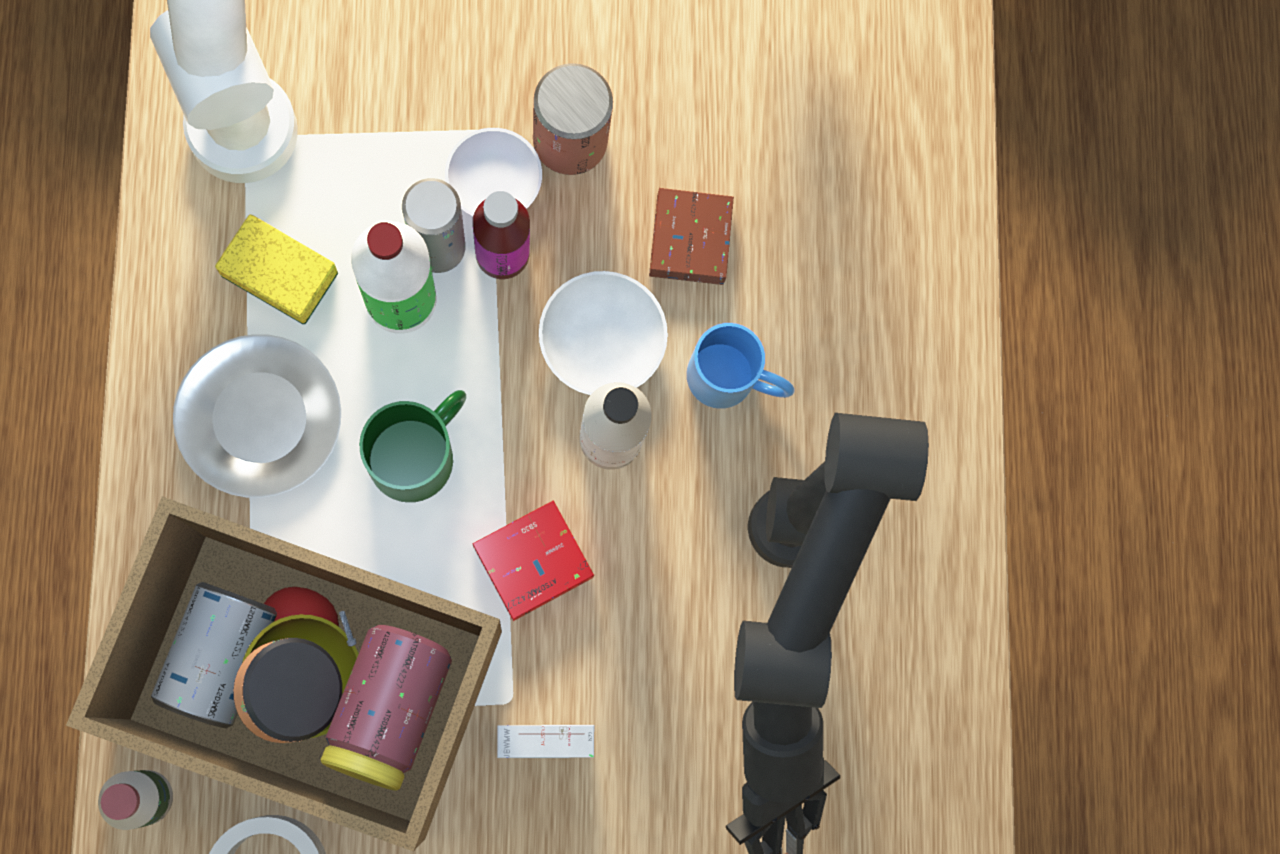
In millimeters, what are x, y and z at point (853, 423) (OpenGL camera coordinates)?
(150, 2, -1194)

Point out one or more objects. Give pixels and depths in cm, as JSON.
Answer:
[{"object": "can", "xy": [209, 654], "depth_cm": 143.4}, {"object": "bowl", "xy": [493, 167], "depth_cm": 165.9}]

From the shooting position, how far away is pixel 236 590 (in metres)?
1.57

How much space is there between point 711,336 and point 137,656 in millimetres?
594

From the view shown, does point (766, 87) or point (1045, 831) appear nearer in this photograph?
point (766, 87)

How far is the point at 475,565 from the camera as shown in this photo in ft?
5.22

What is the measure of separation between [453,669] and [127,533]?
0.33 metres

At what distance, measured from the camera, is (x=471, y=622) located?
4.634 ft

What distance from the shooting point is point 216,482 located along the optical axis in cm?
157.3

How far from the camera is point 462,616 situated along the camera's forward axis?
1.41 m

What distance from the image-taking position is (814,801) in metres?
1.40

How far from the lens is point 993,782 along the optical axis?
159.0 cm

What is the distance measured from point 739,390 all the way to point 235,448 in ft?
1.56

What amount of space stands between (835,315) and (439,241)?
1.308 feet

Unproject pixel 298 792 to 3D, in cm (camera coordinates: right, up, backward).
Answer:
(-28.2, -30.2, -140.2)

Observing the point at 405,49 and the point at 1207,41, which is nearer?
the point at 405,49

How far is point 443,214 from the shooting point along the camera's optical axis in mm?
1512

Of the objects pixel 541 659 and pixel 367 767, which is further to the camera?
pixel 541 659
